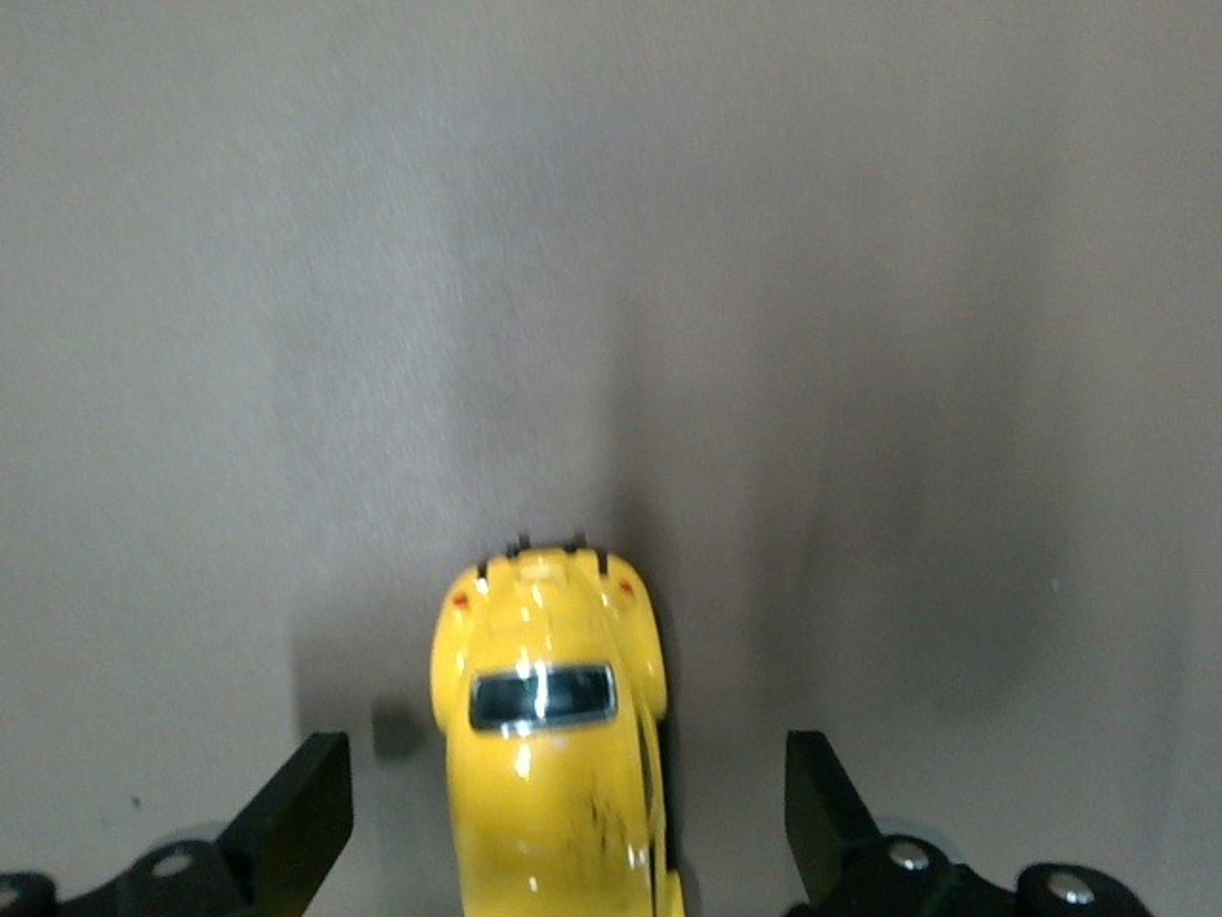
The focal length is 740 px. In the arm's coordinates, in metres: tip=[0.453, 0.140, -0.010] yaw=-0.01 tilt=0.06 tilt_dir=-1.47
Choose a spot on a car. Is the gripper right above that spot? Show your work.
Car: at (556, 734)
Going straight down, the gripper lands at: (570, 746)
Offset right in the picture ≈ 0.000 m
Offset up in the picture ≈ 0.021 m
Picture right, in the arm's axes = (cos(yaw), sin(yaw)) = (cos(-0.01), sin(-0.01)) = (1.000, -0.010)
Picture up, in the arm's axes = (-sin(yaw), cos(yaw)) = (0.010, 1.000)
Move = offset right × picture right + offset up × picture up = 0.000 × (1.000, -0.010) + 0.021 × (0.010, 1.000) = (0.000, 0.021) m
Goal = tip + move = (0.453, 0.140) + (0.000, 0.021) = (0.453, 0.161) m
Distance to move = √(0.000² + 0.021²) = 0.021 m
Lined up (within 0.02 m)? 0.021 ≥ 0.02, so no
